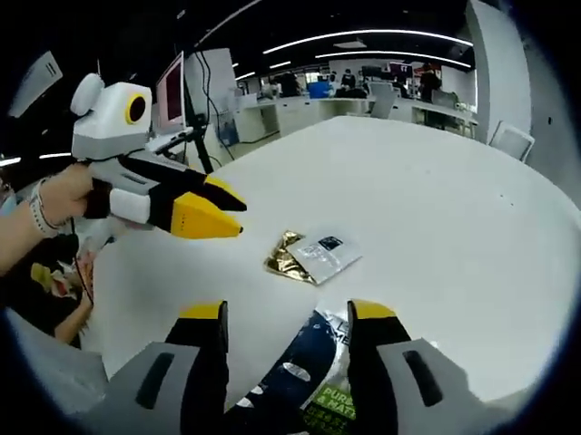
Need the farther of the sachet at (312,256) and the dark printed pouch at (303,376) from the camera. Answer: The sachet.
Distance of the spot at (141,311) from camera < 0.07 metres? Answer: No.
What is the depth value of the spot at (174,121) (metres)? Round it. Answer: 0.46 metres.
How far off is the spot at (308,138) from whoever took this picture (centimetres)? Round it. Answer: 59 centimetres.
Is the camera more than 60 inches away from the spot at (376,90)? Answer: Yes.
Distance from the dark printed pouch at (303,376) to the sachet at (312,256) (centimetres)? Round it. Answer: 13 centimetres.
